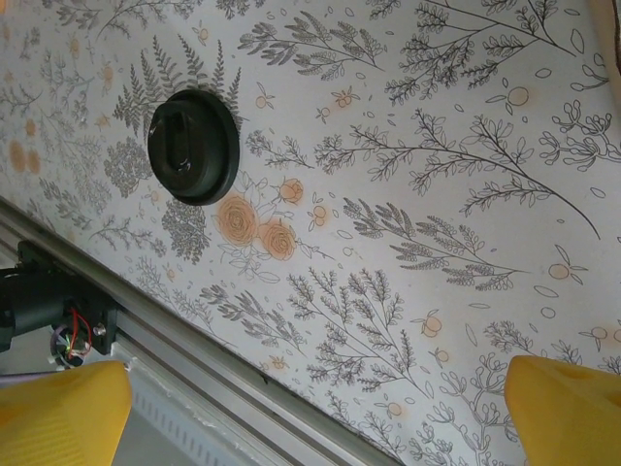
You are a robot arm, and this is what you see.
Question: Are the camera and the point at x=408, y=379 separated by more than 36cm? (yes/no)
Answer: No.

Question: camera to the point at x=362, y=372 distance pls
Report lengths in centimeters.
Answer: 26.1cm.

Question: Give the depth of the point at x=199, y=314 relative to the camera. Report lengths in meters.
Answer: 0.339m.

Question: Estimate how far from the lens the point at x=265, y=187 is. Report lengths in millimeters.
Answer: 276mm.

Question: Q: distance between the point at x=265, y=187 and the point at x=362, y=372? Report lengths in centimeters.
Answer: 14.7cm.

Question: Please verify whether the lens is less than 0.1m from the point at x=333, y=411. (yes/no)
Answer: No.

